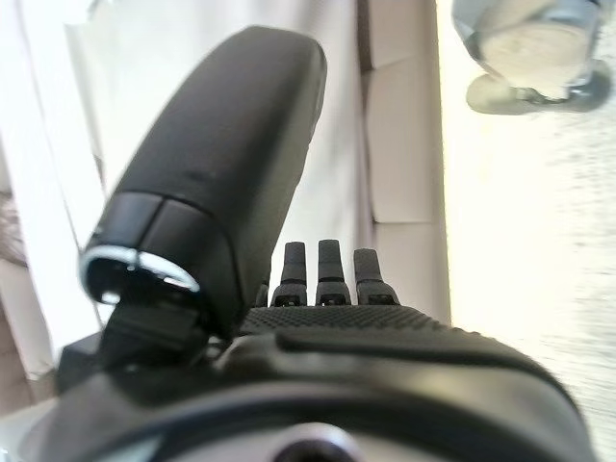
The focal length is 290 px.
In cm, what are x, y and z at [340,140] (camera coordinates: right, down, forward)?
(7.0, -11.3, 37.1)

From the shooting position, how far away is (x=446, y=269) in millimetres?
439

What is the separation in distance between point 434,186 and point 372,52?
0.665 feet

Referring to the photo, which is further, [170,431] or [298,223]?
[298,223]

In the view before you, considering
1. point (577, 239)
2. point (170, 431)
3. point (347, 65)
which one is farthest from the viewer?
point (577, 239)

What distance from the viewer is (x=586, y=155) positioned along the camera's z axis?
0.48 metres

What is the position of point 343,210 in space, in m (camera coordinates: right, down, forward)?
(0.078, -0.026, 0.389)

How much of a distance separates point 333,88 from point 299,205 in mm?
148

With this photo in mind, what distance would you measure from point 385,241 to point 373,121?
0.18m

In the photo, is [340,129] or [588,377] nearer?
[340,129]

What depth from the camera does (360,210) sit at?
0.41 metres

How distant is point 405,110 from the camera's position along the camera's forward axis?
0.41 meters

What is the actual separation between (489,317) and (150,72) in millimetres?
764

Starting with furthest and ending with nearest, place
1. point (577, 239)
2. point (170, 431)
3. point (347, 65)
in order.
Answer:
1. point (577, 239)
2. point (347, 65)
3. point (170, 431)

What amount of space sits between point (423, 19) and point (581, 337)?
59.9 cm

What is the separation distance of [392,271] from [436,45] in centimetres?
31.8

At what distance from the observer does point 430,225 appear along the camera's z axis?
0.43 metres

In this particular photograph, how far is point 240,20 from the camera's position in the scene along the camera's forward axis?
0.34 meters

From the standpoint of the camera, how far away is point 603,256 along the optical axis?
1.584 ft

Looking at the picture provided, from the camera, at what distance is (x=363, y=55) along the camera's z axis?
0.38 metres

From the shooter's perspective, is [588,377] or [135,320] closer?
[135,320]

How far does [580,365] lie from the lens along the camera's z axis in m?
0.52

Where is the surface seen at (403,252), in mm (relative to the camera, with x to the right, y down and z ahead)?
(181, 35, 444)
